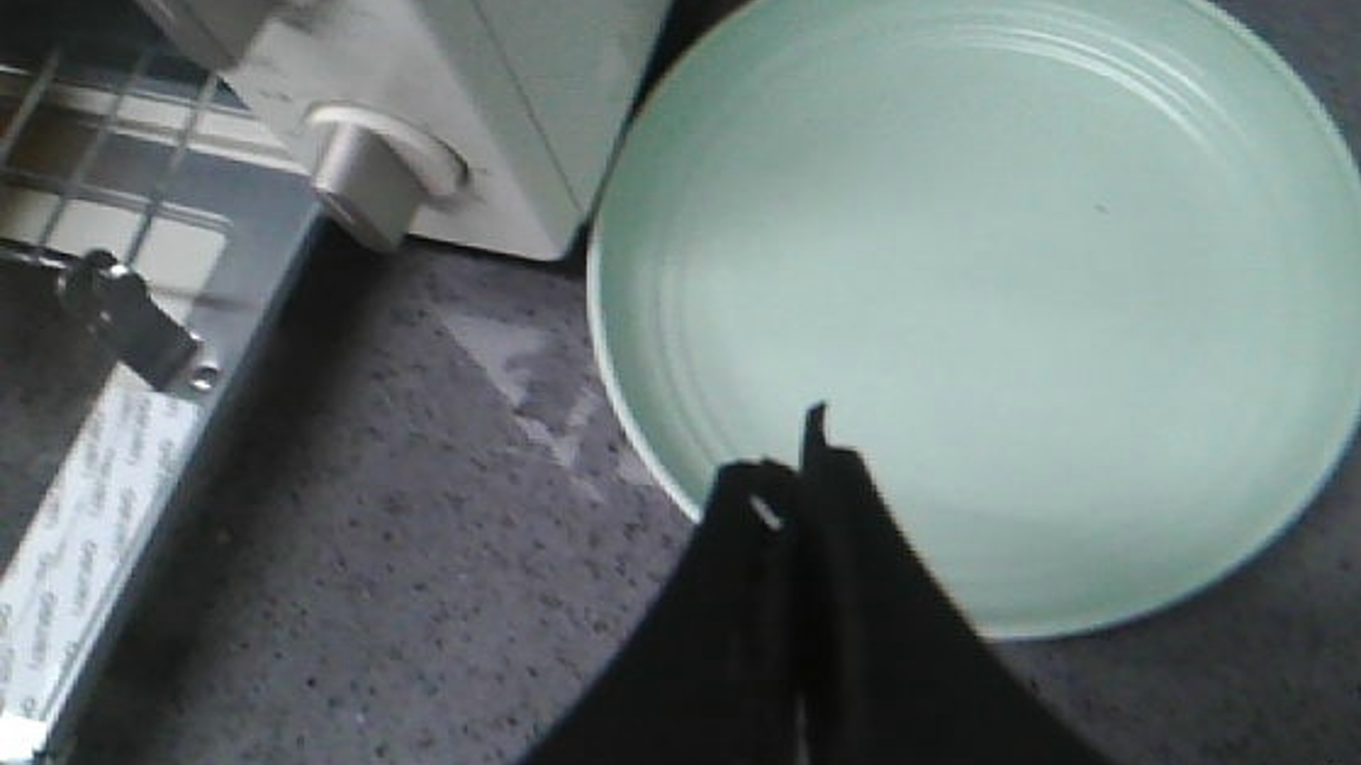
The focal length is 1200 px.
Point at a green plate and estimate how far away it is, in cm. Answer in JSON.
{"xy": [987, 196], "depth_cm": 33.7}
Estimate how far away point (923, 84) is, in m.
0.351
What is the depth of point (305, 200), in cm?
31.0
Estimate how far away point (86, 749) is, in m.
0.289
